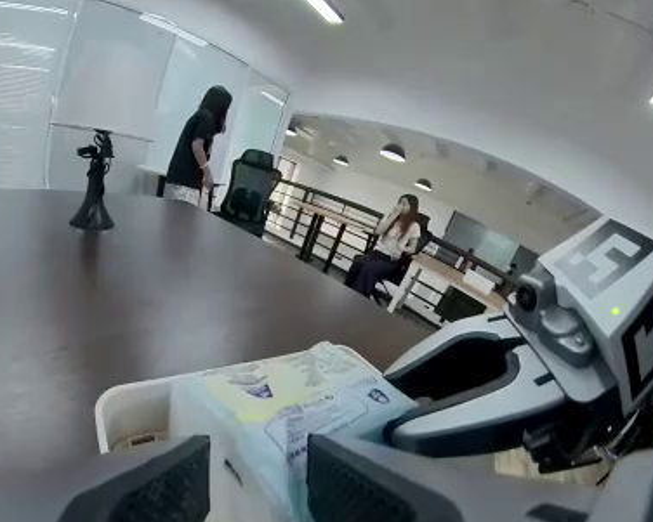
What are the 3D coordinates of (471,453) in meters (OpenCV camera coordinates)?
(0.086, 0.099, 0.117)

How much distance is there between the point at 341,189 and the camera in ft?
18.210

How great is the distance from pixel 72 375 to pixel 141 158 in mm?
3172

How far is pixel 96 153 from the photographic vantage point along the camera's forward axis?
0.389 meters

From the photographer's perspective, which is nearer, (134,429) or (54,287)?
(134,429)

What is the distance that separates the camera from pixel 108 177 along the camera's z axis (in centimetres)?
216.5

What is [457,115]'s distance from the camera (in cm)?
293.7

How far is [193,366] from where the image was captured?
211 millimetres

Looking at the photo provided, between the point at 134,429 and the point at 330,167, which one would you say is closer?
the point at 134,429

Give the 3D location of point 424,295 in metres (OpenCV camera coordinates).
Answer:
(1.367, 0.448, 3.643)

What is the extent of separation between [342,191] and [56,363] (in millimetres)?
5635

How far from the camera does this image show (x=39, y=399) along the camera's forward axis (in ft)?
0.320

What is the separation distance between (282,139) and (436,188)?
2820mm

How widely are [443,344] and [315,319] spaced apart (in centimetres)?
26.3

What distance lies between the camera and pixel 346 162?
215.74 inches

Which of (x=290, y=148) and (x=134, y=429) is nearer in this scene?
(x=134, y=429)

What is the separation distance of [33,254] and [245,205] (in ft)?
7.602

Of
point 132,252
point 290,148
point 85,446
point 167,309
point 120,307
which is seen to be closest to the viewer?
point 85,446

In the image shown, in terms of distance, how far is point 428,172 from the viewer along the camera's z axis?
15.900 feet

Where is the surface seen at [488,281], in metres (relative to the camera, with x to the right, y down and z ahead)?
(1.390, 0.135, 2.172)

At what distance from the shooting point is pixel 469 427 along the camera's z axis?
0.116m

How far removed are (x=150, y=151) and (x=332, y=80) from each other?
2723 mm

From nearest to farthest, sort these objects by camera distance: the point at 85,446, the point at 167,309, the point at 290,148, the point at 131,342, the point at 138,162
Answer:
the point at 85,446 < the point at 131,342 < the point at 167,309 < the point at 138,162 < the point at 290,148
